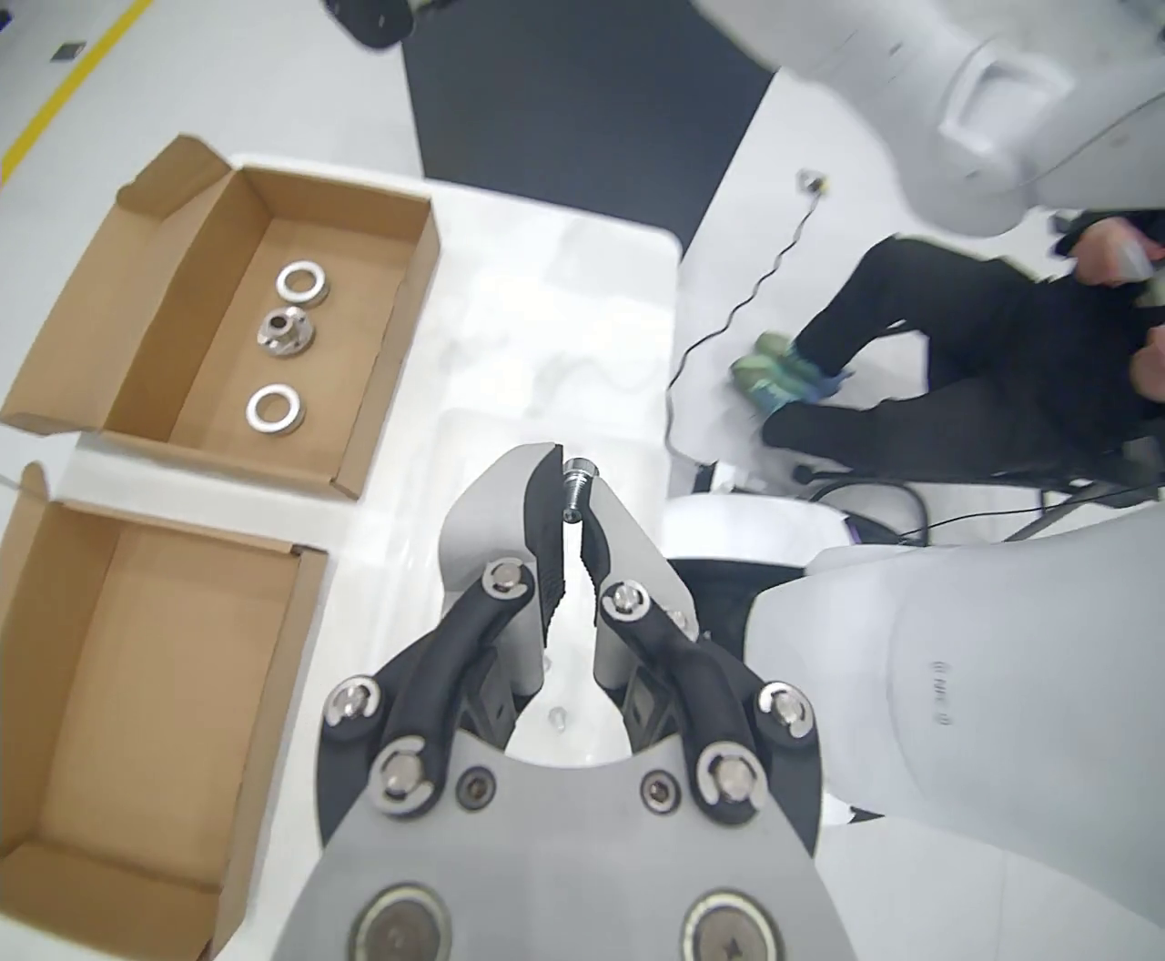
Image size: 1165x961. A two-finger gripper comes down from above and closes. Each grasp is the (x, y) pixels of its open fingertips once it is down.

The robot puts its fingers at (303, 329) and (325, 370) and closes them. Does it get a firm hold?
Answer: No

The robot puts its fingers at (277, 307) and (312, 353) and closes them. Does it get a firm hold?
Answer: Yes

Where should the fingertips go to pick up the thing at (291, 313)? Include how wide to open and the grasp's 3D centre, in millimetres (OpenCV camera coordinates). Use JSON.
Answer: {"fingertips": [[273, 306], [301, 360]], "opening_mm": 79, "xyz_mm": [-300, -164, 457]}

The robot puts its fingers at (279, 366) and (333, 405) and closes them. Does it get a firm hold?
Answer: No

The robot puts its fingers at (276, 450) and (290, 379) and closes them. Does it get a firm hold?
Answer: Yes

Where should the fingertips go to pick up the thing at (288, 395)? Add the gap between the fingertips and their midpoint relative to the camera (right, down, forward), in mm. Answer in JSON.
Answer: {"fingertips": [[250, 440], [306, 388]], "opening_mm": 75, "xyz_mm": [-293, -73, 434]}

